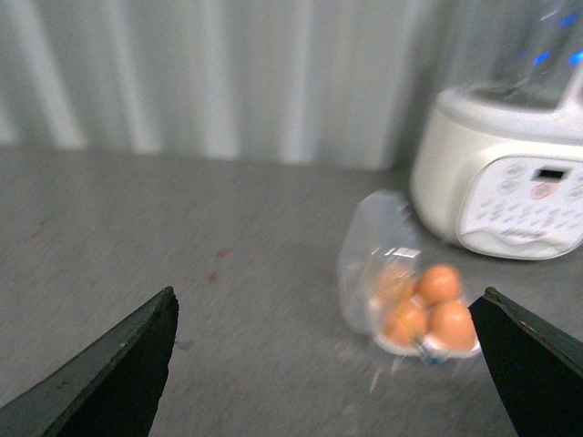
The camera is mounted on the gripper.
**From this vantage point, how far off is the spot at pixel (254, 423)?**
It's about 28.0 centimeters away.

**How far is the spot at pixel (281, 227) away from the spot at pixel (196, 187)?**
Around 18.0 centimeters.

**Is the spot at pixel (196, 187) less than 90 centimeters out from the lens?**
Yes

